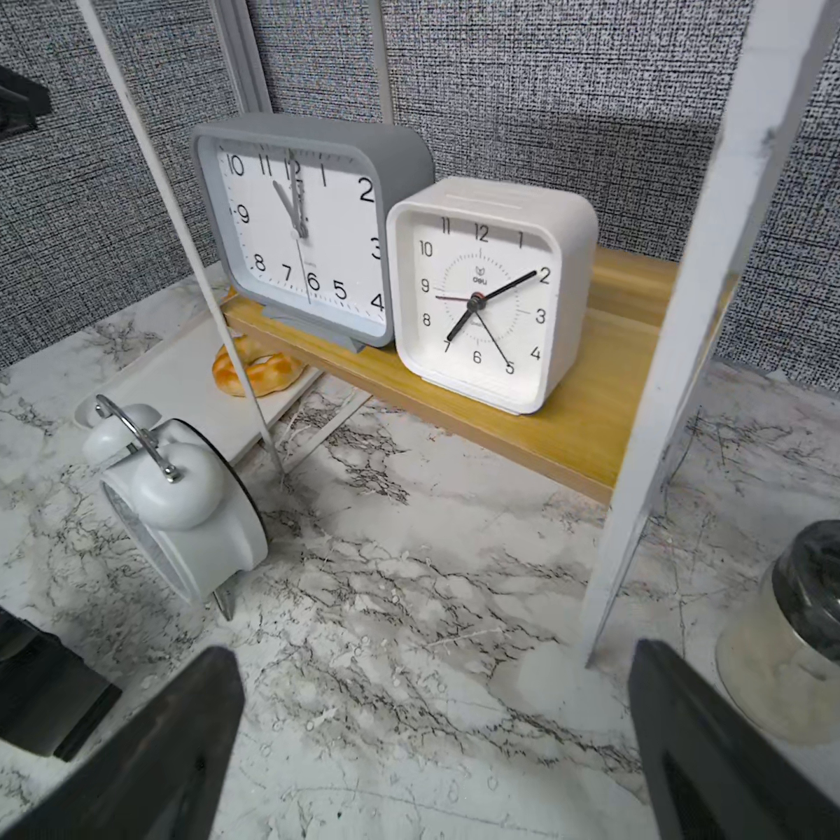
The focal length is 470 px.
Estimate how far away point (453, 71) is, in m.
0.57
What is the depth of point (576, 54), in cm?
48.3
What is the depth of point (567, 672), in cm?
30.3
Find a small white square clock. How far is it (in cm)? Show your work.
Position in the image: (491, 246)
Opposite edges: (391, 280), (585, 308)
Size in pixels = sqrt((585 - 391)^2 + (308 - 280)^2) = 196 px
Real size ≈ 9.1 cm
Depth = focal length * real size / size in pixels = 470 * 9.1 / 196 = 21.8 cm
